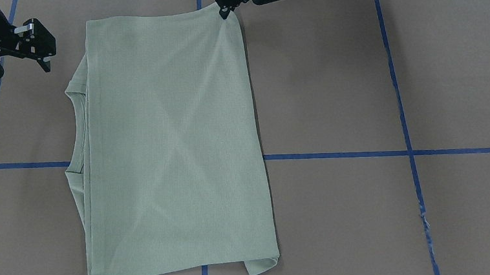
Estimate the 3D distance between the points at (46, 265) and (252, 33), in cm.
58.8
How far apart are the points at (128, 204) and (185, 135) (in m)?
0.159
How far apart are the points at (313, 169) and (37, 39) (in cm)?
52.3
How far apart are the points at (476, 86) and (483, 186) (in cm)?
21.3
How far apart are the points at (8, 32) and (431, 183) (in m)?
0.755
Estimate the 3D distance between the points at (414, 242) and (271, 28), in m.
0.503
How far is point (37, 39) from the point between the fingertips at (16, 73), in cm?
11.1
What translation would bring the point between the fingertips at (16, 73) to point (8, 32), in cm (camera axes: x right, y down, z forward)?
3.6, -4.7, -9.7
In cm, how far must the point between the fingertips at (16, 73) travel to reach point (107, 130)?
20.9
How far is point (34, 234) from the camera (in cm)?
76.4
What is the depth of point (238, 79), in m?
0.876
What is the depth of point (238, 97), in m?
0.866
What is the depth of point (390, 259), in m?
0.775
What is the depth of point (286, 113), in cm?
87.9
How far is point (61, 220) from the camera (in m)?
0.778
